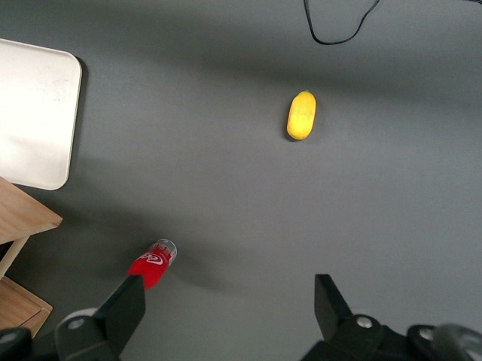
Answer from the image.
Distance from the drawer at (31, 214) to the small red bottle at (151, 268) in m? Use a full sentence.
As the crow flies, the small red bottle at (151, 268) to the drawer at (31, 214) is 0.188 m.
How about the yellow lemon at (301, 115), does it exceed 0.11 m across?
no
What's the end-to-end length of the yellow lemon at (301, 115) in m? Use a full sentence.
Tip to tip, the yellow lemon at (301, 115) measures about 0.091 m.
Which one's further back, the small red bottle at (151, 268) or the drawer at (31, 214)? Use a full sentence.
Comparing how far the small red bottle at (151, 268) and the drawer at (31, 214) are from the camera, the farther is the small red bottle.
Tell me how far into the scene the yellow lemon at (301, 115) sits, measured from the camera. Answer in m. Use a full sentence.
The camera depth at the yellow lemon at (301, 115) is 0.514 m.
